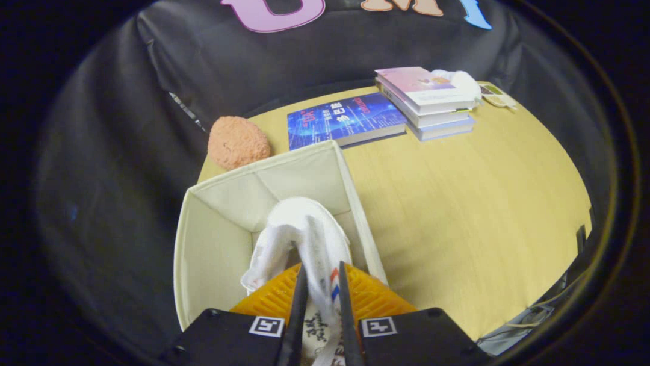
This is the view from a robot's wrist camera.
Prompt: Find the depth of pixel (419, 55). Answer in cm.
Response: Estimated at 51.8 cm.

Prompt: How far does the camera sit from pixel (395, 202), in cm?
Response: Its depth is about 31.6 cm.

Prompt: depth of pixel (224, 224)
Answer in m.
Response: About 0.254 m from the camera.

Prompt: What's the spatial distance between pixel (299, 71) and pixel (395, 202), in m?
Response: Estimated: 0.586 m.

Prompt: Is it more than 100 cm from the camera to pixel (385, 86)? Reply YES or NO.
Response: NO.

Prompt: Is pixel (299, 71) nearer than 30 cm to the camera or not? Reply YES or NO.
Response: NO.

